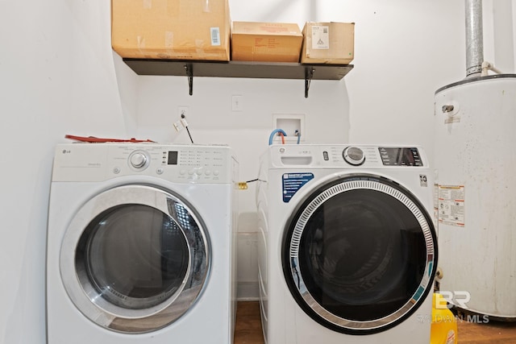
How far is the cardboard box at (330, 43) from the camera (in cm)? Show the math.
Edge pixels: (302, 43), (354, 43)
True size ≈ 30.9 cm
Apparent size = 354 - 302 = 52 px
Focal length ≈ 260 px
Depth = focal length * true size / apparent size = 260 * 30.9 / 52 = 154.5 cm
